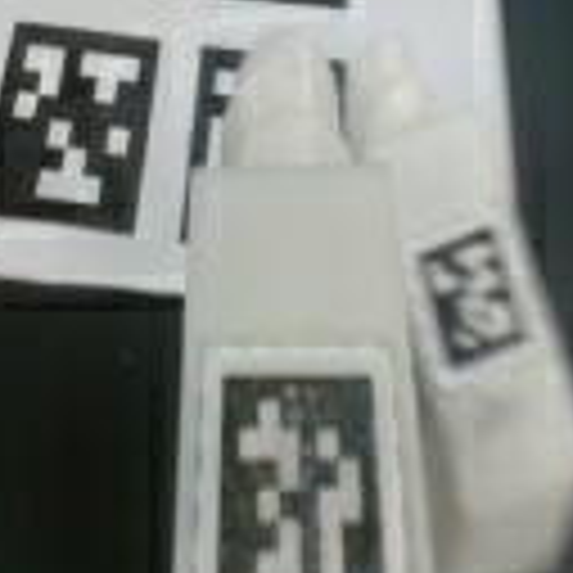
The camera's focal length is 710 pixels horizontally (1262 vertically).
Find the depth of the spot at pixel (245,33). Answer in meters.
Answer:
0.239 meters
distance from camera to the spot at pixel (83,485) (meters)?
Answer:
0.181 meters
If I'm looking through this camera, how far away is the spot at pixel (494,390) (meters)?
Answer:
0.161 meters
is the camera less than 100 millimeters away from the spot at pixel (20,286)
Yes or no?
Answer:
no
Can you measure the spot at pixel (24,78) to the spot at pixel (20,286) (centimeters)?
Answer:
4.8 centimeters
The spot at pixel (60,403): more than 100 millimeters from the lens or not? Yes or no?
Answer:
yes
